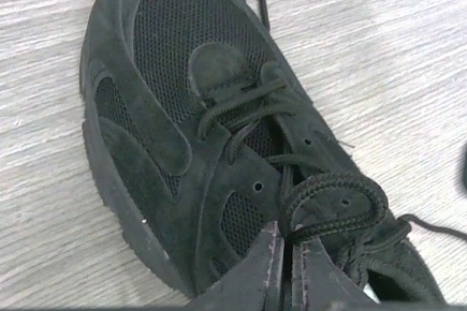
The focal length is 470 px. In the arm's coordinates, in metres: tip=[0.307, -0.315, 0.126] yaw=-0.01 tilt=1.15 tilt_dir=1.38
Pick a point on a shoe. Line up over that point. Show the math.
Shoe: at (219, 161)
Where the gripper would land: (210, 260)
Error right in the picture ≈ -0.013 m
Error up in the picture ≈ 0.034 m
Picture right, in the arm's axes = (cos(yaw), sin(yaw)) = (cos(-0.01), sin(-0.01)) = (1.000, -0.010)
Picture up, in the arm's axes = (-sin(yaw), cos(yaw)) = (0.010, 1.000)
Move = error right · picture right + error up · picture up = -0.013 · (1.000, -0.010) + 0.034 · (0.010, 1.000) = (-0.013, 0.034) m
Goal = tip + move = (0.307, -0.315) + (-0.013, 0.034) = (0.294, -0.281) m
Distance to move = √((-0.013)² + 0.034²) = 0.036 m
Lined up to begin with (within 0.02 m)? 0.036 ≥ 0.02, so no
